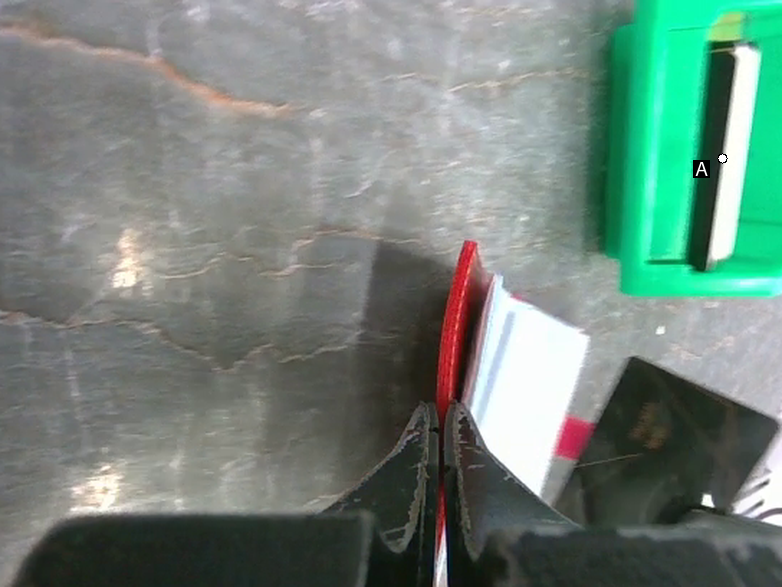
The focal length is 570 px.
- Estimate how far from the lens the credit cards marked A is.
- 22.5 centimetres
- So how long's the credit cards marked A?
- 8.7 centimetres
